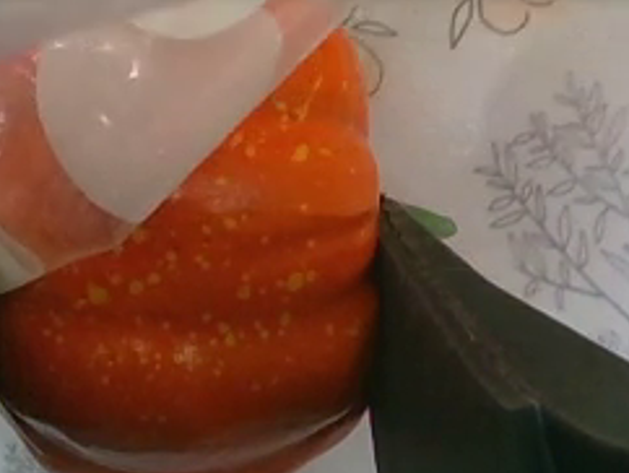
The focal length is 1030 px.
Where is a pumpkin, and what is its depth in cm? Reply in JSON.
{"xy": [178, 365], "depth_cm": 11.7}
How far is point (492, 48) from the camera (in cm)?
18.0
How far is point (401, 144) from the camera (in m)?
0.184
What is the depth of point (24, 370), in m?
0.123
